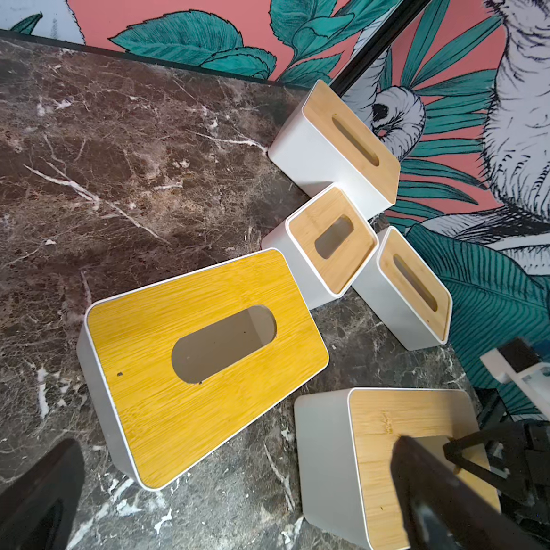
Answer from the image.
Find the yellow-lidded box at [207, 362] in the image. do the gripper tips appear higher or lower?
Lower.
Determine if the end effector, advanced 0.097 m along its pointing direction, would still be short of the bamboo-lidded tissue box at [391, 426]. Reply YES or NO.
YES.
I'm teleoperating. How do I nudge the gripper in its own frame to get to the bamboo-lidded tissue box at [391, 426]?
Right: 0.166 m; down: 0.196 m; forward: 0.167 m.
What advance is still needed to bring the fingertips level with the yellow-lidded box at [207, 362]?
0.133 m.
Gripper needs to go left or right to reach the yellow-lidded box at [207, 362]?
Left.
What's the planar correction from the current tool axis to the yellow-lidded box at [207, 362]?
Left: 0.022 m; down: 0.084 m.
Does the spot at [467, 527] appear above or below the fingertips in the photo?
Below.
